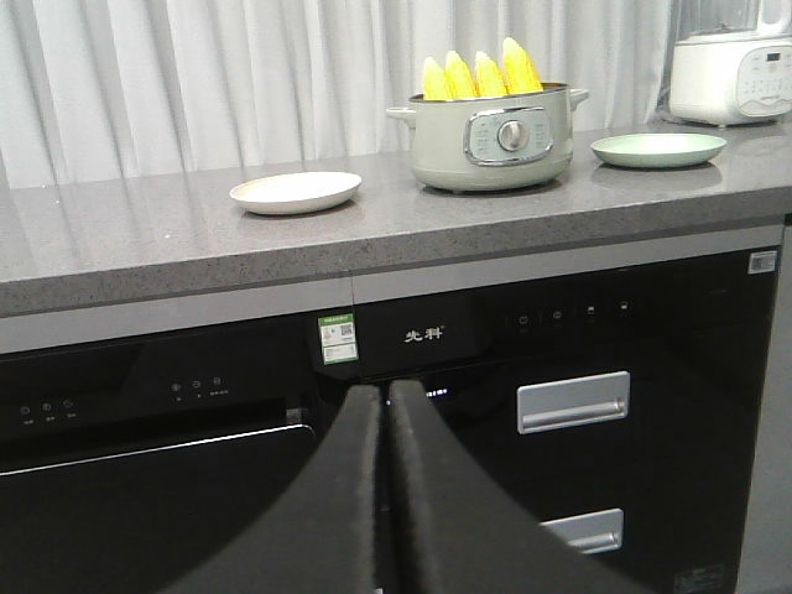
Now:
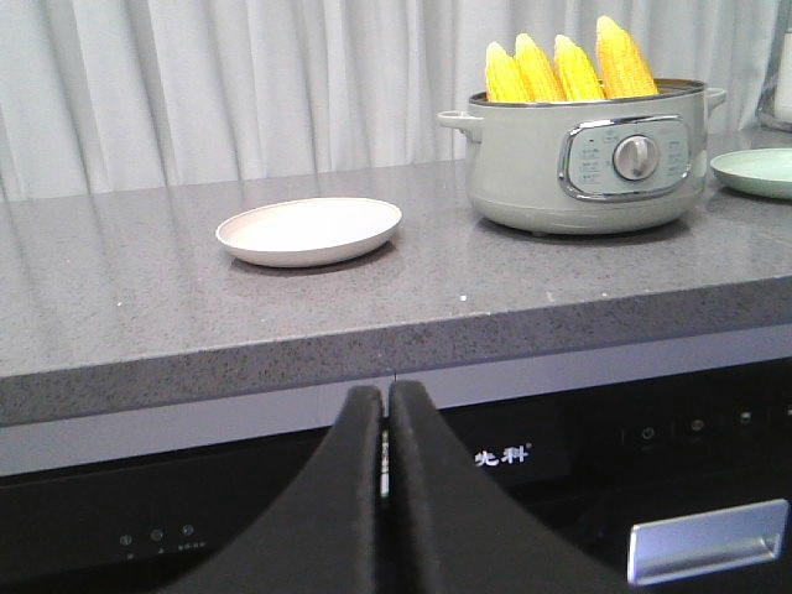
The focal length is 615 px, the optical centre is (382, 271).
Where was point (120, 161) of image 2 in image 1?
[147, 152]
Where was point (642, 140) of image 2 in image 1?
[515, 123]
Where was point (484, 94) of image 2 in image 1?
[421, 95]
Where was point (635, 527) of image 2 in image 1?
[520, 389]
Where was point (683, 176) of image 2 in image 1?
[547, 148]
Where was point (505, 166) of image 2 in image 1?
[431, 144]
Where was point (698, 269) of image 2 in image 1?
[551, 207]
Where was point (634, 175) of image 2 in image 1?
[511, 147]
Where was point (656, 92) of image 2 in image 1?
[535, 91]
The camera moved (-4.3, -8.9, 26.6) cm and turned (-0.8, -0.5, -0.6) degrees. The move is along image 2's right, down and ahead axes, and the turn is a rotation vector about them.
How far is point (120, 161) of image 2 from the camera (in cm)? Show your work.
In image 1: (147, 152)
Lens distortion: small
Corrected for the turn = (147, 152) rotated by (0.8, 0.5, 0.6) degrees = (154, 141)
Shift in x = 154 − 120 = 34 px
Pixels from centre = 154 − 382 = -228 px
Depth = (focal length × move right − pixels from centre × move ahead) / shift = (615 × (-4.3) − (-228) × 26.6) / 34 = (-2644.5 − (-6064.8)) / 34 = 3420.3 / 34 = 100.6 cm
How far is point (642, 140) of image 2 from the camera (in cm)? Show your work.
In image 1: (515, 123)
Lens distortion: small
Corrected for the turn = (515, 123) rotated by (0.8, 0.5, 0.6) degrees = (523, 115)
Shift in x = 523 − 642 = -119 px
Pixels from centre = 523 − 382 = 141 px
Depth = (focal length × move right − pixels from centre × move ahead) / shift = (615 × (-4.3) − 141 × 26.6) / (-119) = (-2644.5 − 3750.6) / (-119) = -6395.1 / (-119) = 53.7 cm
